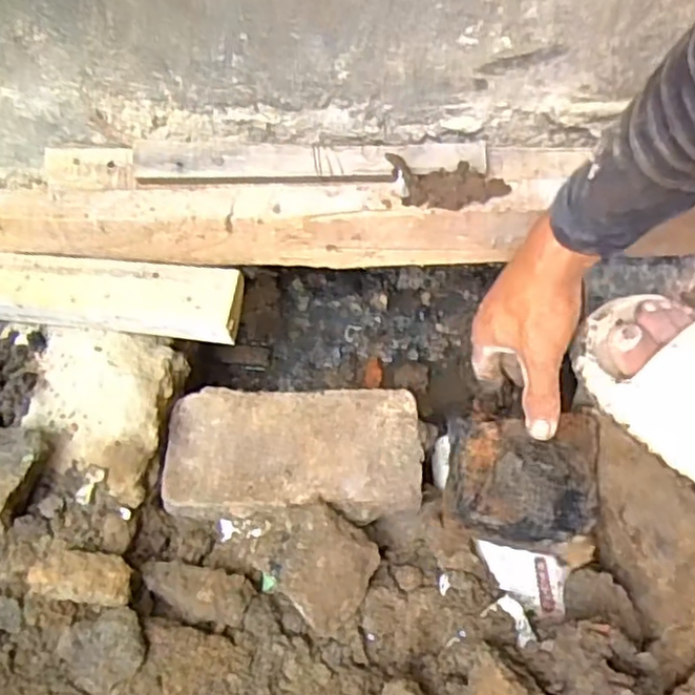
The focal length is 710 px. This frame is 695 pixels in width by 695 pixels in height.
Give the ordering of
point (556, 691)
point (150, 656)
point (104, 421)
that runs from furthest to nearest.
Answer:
point (104, 421) > point (150, 656) > point (556, 691)

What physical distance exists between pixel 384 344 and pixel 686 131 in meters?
0.476

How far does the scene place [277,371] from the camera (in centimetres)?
80.6

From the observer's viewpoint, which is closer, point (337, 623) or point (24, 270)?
point (337, 623)

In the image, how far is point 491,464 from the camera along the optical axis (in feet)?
1.809

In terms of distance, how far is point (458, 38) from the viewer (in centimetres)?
57.8

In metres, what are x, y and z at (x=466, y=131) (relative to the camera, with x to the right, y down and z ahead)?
(0.111, -0.200, 0.661)

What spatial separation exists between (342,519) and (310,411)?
0.336 feet

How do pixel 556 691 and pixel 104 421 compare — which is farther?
pixel 104 421

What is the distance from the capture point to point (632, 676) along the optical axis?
479 mm

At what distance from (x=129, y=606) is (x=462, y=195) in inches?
16.42

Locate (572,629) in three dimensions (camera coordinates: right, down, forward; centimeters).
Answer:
(15.7, 19.7, 49.7)

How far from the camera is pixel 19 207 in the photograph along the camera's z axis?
2.026 feet

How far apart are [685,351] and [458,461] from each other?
0.608 ft

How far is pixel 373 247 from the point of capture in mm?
612

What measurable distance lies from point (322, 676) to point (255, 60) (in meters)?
0.496

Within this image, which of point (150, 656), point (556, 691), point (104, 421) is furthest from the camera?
point (104, 421)

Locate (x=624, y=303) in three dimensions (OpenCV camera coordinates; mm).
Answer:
(211, -33, 541)

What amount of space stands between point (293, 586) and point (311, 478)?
88mm

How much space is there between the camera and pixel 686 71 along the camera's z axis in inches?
14.25

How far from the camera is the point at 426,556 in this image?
61.1cm

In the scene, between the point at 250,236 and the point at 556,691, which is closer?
the point at 556,691

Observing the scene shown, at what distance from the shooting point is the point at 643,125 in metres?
0.391
